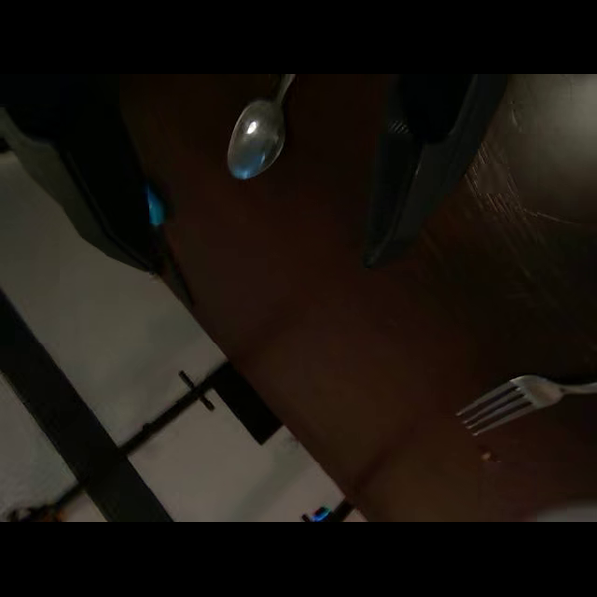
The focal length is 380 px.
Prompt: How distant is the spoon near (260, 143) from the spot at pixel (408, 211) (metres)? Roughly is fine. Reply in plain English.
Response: Just about 0.20 metres.

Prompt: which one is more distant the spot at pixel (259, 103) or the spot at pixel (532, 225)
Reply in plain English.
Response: The spot at pixel (259, 103) is farther.

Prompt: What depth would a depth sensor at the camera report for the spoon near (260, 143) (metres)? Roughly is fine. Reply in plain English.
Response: About 0.25 metres from the camera.

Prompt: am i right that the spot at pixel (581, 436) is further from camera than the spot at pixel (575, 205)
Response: yes

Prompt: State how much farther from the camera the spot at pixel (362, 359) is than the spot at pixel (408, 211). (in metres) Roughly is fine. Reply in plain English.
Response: By about 0.27 metres.

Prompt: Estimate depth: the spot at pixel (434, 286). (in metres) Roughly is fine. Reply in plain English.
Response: The depth is 0.24 metres.

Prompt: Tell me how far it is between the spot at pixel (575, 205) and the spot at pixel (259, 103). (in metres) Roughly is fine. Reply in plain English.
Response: roughly 0.18 metres

